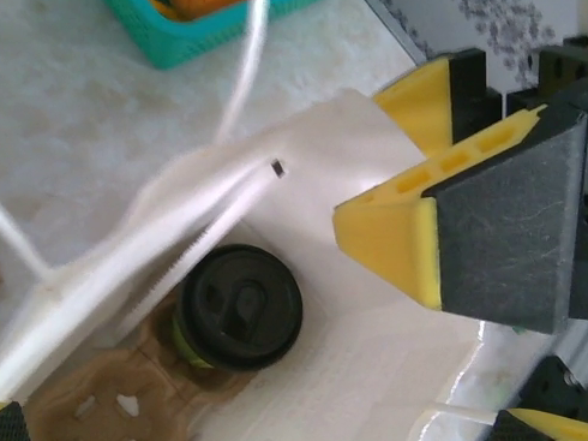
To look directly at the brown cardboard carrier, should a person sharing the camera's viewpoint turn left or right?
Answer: left
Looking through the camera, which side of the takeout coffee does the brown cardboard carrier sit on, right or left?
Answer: left
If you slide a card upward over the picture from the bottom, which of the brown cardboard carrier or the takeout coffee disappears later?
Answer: the takeout coffee
